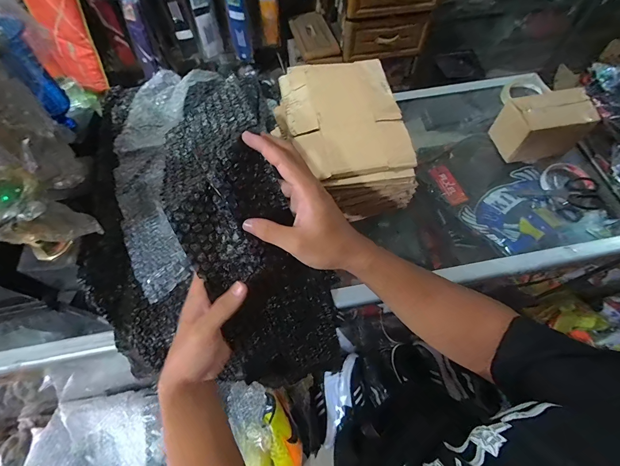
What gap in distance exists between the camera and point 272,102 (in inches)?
23.15

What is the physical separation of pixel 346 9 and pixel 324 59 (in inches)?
8.94

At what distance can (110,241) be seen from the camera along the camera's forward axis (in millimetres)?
468

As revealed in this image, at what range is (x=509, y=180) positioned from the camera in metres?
0.68

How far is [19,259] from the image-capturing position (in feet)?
1.35

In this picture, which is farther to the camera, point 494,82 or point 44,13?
point 44,13

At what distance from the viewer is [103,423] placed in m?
0.85

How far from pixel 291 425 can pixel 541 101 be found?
97.2 cm

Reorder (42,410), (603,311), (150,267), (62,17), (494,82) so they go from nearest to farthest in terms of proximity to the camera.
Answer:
1. (150,267)
2. (494,82)
3. (42,410)
4. (603,311)
5. (62,17)

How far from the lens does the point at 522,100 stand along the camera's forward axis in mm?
550

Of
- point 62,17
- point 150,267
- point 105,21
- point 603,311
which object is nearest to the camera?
point 150,267

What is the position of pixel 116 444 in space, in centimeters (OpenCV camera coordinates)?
(-52.4, 57.1, 85.0)

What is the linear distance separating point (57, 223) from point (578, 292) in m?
1.61

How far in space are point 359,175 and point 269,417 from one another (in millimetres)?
786

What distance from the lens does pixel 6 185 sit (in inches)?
13.59

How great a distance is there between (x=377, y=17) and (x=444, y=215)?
122.9 centimetres

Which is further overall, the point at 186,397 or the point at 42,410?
the point at 42,410

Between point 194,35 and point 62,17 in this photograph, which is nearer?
point 62,17

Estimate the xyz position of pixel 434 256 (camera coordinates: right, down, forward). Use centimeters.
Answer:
(26.2, 5.0, 66.4)

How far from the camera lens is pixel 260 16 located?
5.453ft

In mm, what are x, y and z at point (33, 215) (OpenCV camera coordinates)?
(-294, -19, 334)

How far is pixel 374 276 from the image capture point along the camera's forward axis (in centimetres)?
36.1

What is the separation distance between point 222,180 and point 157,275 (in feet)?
0.72
